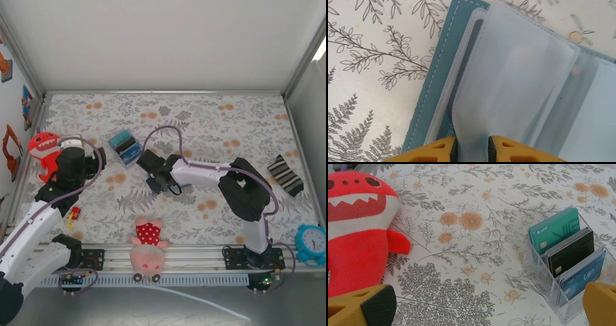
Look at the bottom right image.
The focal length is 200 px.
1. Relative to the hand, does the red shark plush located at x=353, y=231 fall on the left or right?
To reach the red shark plush located at x=353, y=231, the hand has to go left.
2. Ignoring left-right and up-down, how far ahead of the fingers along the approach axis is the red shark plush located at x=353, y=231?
Along where the gripper points, the separation between its tips and the red shark plush located at x=353, y=231 is 14.1 centimeters.
